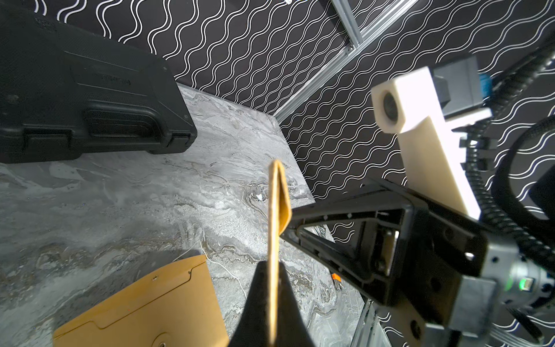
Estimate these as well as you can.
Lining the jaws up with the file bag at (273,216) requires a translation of 0.00 metres to the right and 0.03 metres up.
